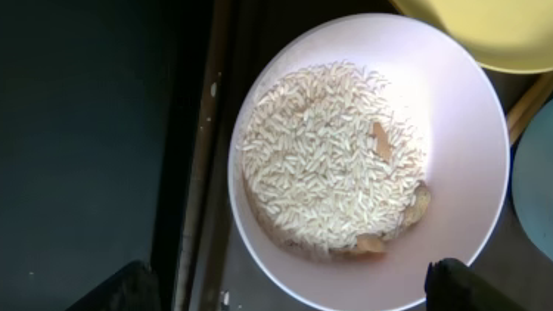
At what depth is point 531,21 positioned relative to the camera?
248mm

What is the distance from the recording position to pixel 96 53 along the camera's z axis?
204 millimetres

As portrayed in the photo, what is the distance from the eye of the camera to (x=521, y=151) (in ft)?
0.829

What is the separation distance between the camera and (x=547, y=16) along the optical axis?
249mm

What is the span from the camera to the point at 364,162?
222 mm

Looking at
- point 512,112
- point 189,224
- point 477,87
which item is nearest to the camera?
point 477,87

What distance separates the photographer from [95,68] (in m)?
0.205

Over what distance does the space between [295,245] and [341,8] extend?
0.114 m

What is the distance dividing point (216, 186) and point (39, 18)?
104 mm

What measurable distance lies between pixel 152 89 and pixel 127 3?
0.126 ft

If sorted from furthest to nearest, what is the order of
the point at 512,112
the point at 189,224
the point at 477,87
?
the point at 512,112
the point at 189,224
the point at 477,87

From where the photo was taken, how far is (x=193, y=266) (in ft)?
0.732

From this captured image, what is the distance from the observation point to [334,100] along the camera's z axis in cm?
21.7

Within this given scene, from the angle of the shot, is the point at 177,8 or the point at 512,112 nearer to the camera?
the point at 177,8

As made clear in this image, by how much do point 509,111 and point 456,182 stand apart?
67 millimetres

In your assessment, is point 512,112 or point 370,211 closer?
point 370,211

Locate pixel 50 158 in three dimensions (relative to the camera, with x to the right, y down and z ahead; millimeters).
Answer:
(-95, 1, 205)

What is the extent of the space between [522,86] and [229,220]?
0.173 meters

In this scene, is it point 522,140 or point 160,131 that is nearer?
point 160,131

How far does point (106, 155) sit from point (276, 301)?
0.104 m

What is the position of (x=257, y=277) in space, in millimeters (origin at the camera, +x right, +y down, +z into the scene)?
(-9, 57, 232)

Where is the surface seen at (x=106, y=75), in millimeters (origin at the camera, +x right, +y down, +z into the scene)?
(-73, -35, 206)

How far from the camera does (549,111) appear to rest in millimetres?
243
